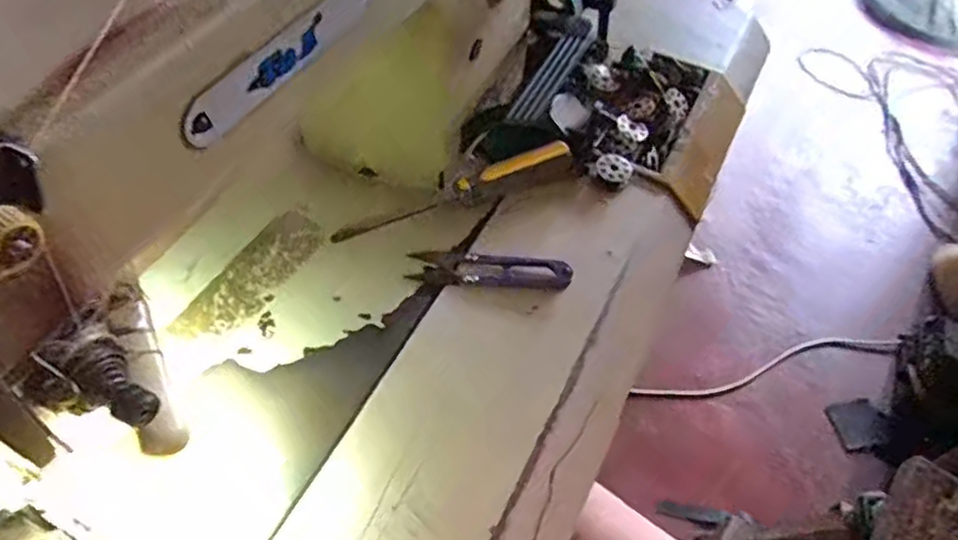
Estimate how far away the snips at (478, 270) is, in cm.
41.4
